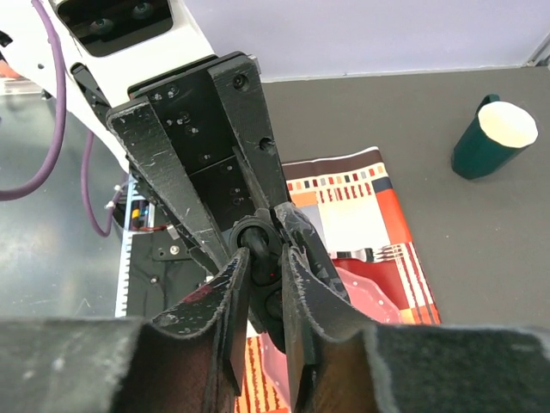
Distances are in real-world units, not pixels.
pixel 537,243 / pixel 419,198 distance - 0.192 m
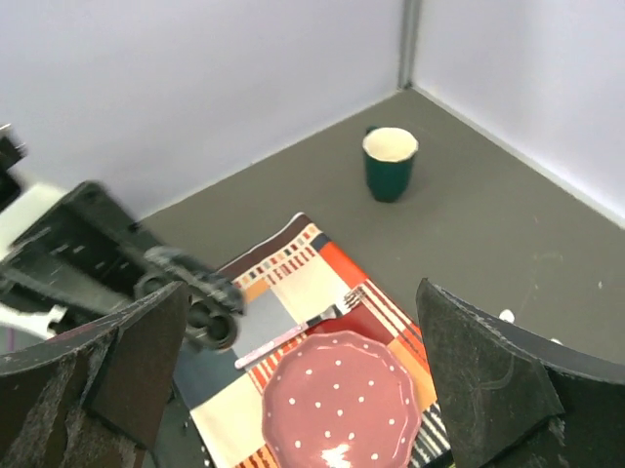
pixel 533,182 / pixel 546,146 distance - 0.076 m
